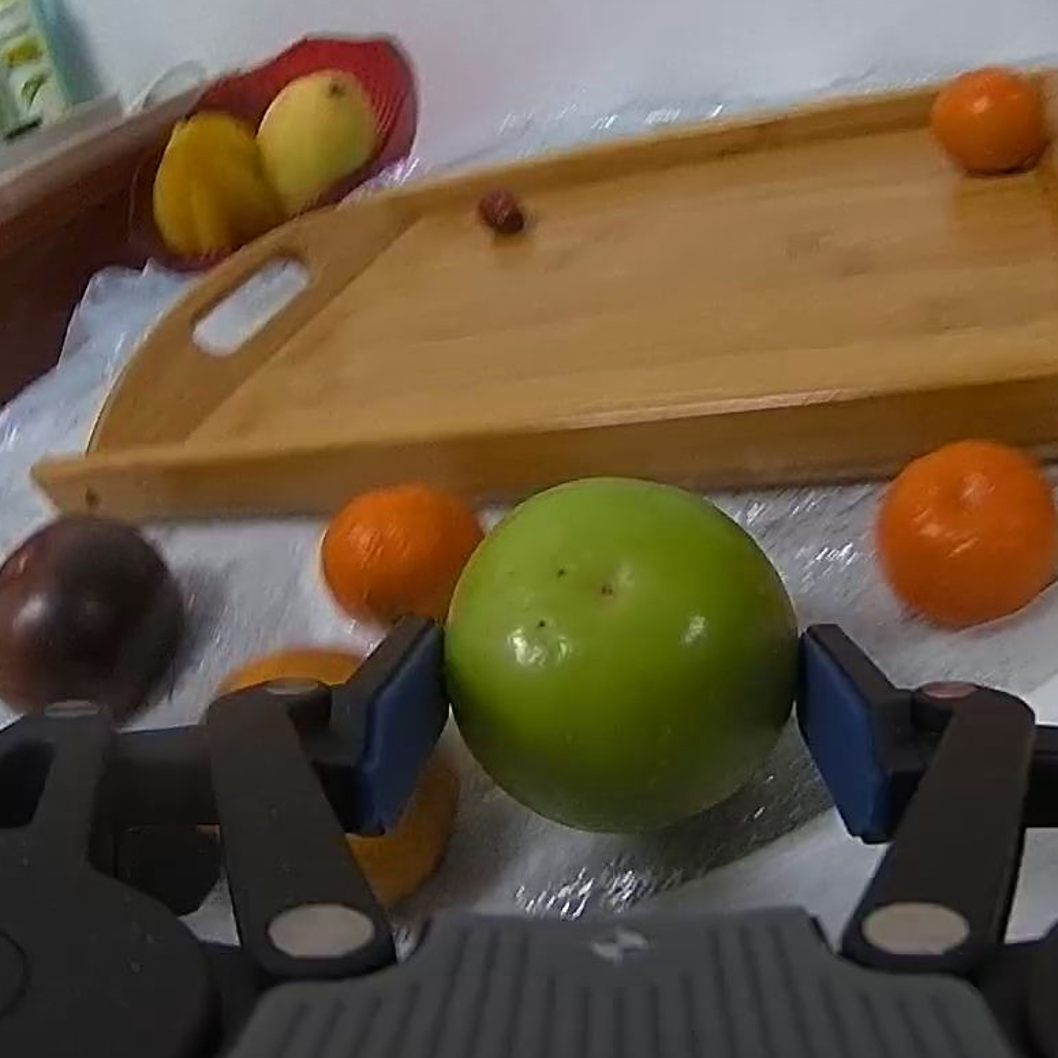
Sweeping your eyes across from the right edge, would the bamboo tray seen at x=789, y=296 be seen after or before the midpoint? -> before
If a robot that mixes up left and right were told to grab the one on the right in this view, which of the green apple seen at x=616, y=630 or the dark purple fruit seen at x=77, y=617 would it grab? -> the dark purple fruit
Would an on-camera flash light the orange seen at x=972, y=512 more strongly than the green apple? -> no
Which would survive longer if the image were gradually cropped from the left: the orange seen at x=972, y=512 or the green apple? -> the orange
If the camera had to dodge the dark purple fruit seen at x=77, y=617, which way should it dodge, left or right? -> right
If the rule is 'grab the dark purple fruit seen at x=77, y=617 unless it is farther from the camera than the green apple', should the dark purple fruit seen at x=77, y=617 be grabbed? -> no
